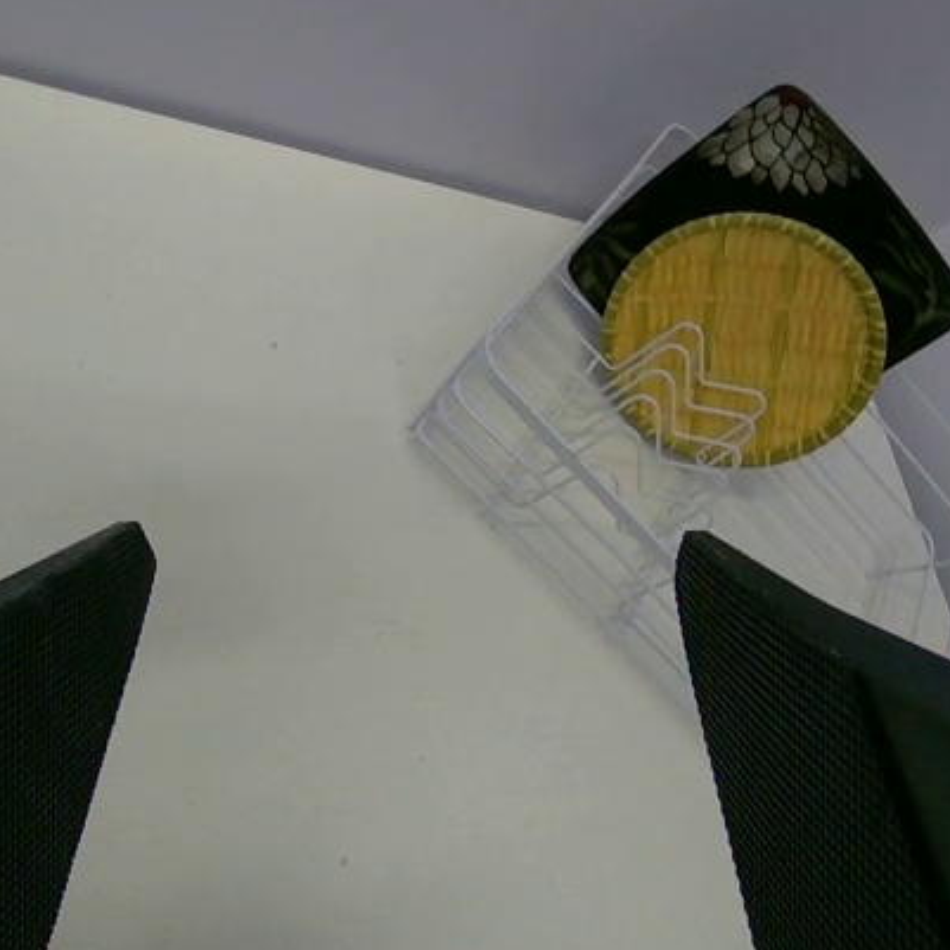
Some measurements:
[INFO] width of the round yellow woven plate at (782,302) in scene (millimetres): 175
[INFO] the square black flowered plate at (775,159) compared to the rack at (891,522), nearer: square black flowered plate
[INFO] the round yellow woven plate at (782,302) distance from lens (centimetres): 58.8
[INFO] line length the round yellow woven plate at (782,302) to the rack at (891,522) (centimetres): 31.5
